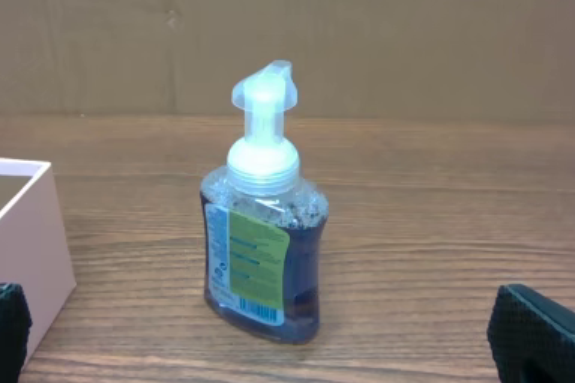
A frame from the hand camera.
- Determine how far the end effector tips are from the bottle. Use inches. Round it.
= 7
